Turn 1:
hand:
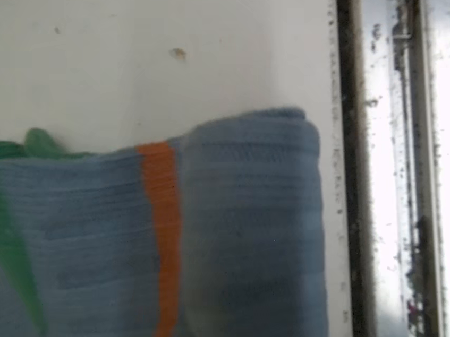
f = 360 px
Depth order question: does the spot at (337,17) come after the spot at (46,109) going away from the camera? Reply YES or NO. NO
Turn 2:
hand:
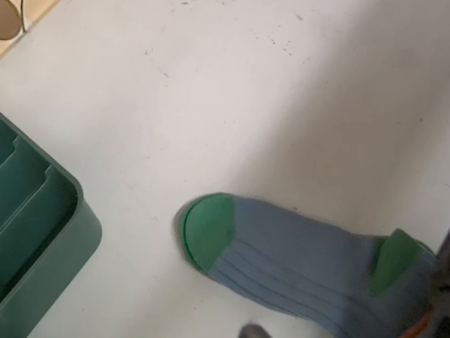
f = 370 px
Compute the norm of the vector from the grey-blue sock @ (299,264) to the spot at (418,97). 19.8 cm
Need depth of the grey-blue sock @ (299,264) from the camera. 34.8 cm
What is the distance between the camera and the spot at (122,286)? 34.6 cm
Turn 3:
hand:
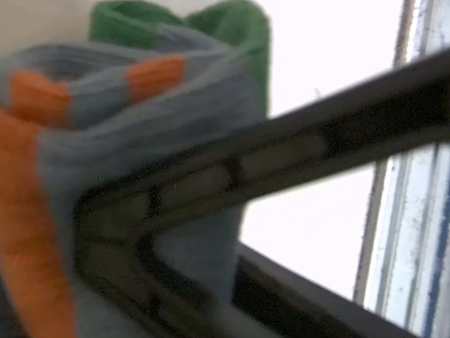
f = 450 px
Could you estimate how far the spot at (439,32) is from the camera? 22.6 cm
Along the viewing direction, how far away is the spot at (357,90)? 5.7 cm
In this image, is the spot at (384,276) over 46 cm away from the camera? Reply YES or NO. NO
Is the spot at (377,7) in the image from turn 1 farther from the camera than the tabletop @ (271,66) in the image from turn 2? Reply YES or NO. NO
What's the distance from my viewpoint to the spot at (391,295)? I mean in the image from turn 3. 23.3 cm
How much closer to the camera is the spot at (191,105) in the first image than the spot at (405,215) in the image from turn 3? 11.6 cm
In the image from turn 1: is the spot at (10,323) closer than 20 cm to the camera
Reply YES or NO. YES
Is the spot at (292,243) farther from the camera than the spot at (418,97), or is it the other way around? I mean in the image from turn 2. the spot at (418,97)
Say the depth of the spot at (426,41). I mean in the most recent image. 22.0 cm
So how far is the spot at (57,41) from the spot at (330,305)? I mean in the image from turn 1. 12.0 cm
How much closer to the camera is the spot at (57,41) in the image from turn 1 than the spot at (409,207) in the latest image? 9.9 cm
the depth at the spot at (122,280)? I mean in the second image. 34.9 cm
